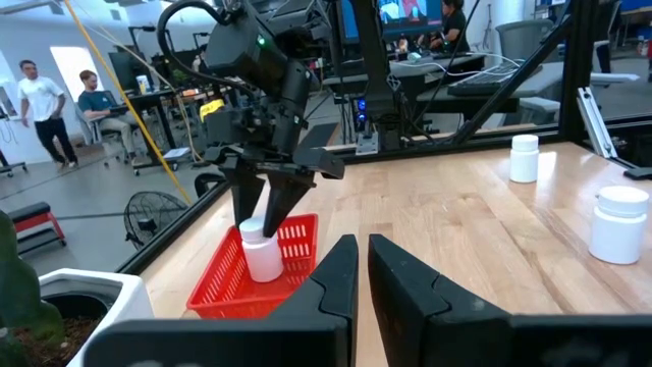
the round white cap at [621, 199] side relative to gripper (left/right) = right
the round white cap at [621, 199] depth along approach from fingertips = 0.19 metres
